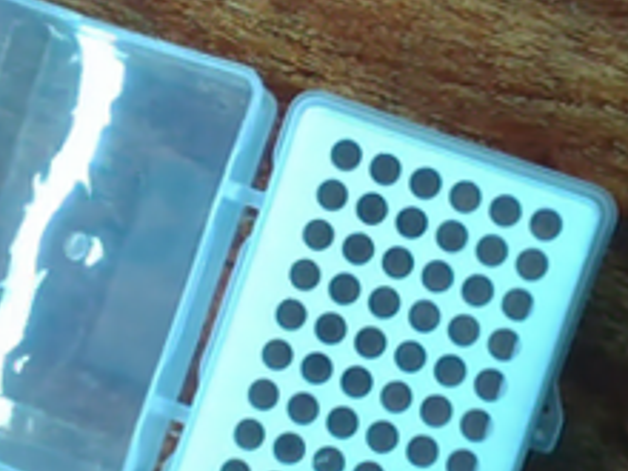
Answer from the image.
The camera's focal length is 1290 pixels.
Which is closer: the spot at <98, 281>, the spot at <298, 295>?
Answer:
The spot at <298, 295> is the nearer one.
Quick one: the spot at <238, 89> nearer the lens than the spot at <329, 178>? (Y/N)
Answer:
N.
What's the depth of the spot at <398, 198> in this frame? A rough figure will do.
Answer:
I'd say 13 inches.
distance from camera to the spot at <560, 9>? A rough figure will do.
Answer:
I'd say 15 inches.
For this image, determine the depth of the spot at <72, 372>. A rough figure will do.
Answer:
The camera is 15 inches from the spot at <72, 372>.
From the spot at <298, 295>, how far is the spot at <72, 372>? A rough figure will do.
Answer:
About 3 inches, straight-line.
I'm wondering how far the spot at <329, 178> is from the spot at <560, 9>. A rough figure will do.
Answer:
Roughly 4 inches.
